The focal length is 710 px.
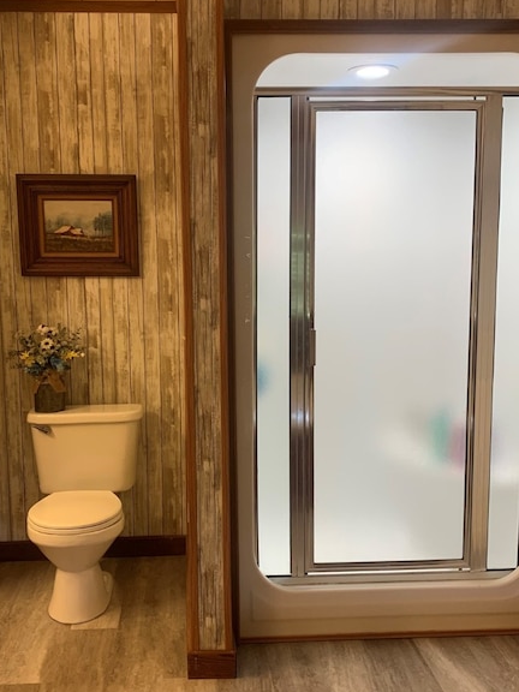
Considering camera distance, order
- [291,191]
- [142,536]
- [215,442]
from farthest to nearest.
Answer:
[142,536], [291,191], [215,442]

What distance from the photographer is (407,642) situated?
272 centimetres

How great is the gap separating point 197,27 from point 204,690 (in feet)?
7.13

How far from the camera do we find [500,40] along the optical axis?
250cm

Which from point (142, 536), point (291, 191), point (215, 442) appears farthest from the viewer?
point (142, 536)

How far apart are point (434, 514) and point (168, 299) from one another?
1532 millimetres

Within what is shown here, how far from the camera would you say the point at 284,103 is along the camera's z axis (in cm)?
279

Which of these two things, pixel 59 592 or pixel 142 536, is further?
pixel 142 536

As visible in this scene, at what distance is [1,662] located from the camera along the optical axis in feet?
8.32

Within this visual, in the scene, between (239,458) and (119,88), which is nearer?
(239,458)

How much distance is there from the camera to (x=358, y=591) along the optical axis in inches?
106

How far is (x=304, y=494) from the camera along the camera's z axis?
9.63ft

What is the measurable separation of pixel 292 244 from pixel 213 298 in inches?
24.2

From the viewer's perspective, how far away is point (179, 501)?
348 cm

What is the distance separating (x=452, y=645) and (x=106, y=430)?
5.48 ft

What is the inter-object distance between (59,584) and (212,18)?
219cm

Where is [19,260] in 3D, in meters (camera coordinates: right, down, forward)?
(-1.11, -0.40, 3.26)

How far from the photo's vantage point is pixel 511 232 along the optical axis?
9.47 ft

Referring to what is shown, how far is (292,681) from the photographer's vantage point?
2438mm

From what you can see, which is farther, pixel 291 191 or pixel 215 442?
pixel 291 191

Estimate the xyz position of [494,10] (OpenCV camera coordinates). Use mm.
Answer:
(805, -1153, 2525)

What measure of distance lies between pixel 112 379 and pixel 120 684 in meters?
1.42

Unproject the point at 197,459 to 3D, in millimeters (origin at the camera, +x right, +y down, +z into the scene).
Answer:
(-210, 384, 2377)
